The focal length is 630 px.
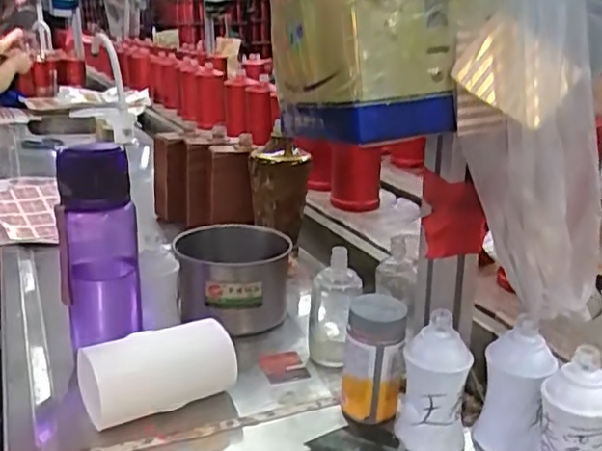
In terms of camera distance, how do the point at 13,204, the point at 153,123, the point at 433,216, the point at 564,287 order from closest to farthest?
the point at 564,287 < the point at 433,216 < the point at 13,204 < the point at 153,123

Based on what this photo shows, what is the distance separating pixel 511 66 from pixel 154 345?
1.256 feet

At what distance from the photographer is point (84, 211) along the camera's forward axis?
22.77 inches

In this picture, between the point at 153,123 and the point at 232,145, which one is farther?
the point at 153,123

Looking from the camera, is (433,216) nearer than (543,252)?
No

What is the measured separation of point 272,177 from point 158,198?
316 millimetres

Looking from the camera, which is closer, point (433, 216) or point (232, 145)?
point (433, 216)

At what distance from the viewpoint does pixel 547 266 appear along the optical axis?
44.2 cm

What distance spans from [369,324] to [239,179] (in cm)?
51.9

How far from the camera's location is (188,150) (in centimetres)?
101.0

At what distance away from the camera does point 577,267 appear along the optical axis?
0.433 meters

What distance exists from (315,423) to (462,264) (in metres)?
0.196

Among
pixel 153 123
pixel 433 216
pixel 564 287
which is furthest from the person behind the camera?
pixel 153 123

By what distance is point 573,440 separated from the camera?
18.24 inches

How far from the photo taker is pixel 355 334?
0.543 m

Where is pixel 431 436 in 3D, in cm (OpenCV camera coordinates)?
(10.9, 17.5, 52.5)

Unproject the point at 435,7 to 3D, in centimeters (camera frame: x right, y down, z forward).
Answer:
(9.3, -15.0, 43.4)

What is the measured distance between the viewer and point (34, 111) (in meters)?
2.113

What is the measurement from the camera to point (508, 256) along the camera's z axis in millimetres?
500

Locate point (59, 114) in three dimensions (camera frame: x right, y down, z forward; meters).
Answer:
(-0.792, -0.365, 2.067)

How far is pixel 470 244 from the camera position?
57.0 cm

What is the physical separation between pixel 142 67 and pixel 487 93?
7.093ft

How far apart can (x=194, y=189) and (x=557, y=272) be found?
27.43 inches
